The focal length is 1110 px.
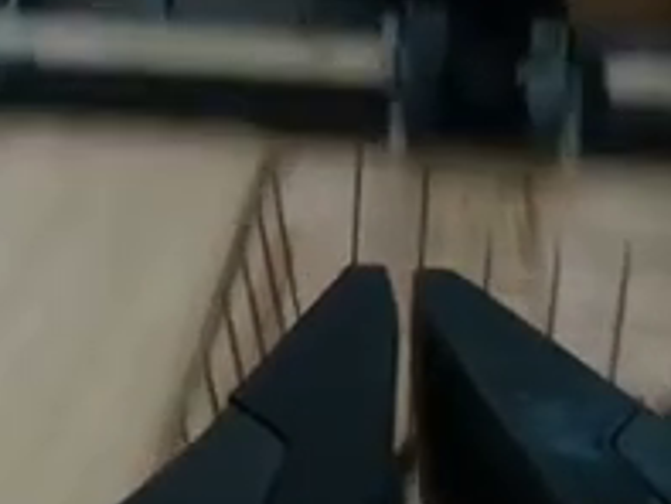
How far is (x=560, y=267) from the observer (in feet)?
1.938

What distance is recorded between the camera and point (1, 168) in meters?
0.680

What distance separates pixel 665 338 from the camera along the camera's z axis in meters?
0.535

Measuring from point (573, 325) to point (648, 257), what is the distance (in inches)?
3.36

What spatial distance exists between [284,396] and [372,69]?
0.751m

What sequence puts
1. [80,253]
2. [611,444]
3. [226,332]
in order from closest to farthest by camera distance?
1. [611,444]
2. [226,332]
3. [80,253]

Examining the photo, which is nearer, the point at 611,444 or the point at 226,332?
the point at 611,444

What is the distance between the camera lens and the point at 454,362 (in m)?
0.088

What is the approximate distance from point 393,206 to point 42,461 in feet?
0.901

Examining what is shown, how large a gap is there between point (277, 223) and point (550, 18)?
22.6 centimetres

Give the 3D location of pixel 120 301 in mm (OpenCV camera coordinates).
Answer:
(-107, 24, 554)

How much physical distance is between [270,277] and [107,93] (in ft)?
0.841

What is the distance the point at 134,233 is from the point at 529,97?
271 mm

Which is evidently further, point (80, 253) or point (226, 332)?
point (80, 253)

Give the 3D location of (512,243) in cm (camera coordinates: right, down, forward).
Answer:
(9.7, -0.6, 61.2)

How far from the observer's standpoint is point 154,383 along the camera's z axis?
0.495m

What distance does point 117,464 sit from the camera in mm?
447

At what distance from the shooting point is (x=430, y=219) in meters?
0.634

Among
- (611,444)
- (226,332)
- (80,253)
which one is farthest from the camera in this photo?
(80,253)

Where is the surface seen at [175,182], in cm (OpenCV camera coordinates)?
(-9.8, -4.3, 67.1)

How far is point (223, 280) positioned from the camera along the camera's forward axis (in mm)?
569

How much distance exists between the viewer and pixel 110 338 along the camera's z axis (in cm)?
52.3
